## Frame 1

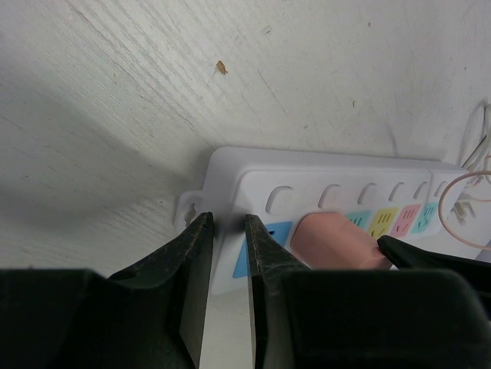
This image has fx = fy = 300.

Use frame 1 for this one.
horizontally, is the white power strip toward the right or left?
right
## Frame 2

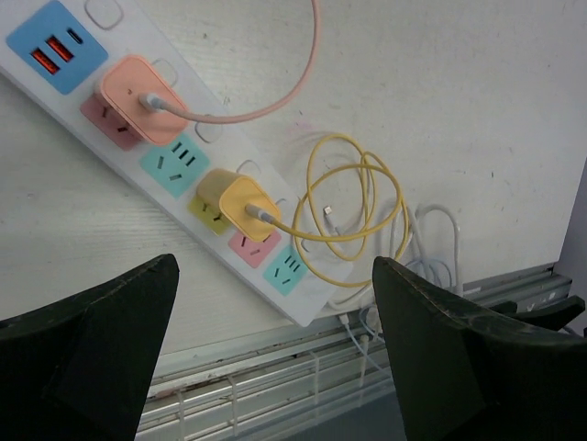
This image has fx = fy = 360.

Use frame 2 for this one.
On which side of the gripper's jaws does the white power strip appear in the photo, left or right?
left
